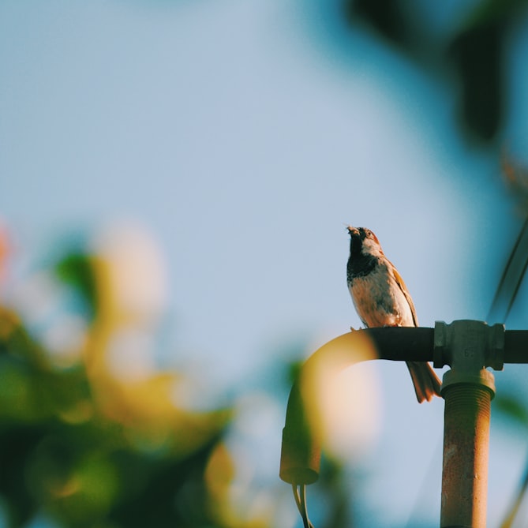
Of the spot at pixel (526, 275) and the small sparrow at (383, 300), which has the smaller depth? the spot at pixel (526, 275)
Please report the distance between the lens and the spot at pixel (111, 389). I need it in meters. 0.535 meters
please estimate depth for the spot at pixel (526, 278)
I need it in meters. 0.431 meters
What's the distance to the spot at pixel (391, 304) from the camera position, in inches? 39.0 inches
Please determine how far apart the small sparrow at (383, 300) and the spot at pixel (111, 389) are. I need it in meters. 0.472 meters
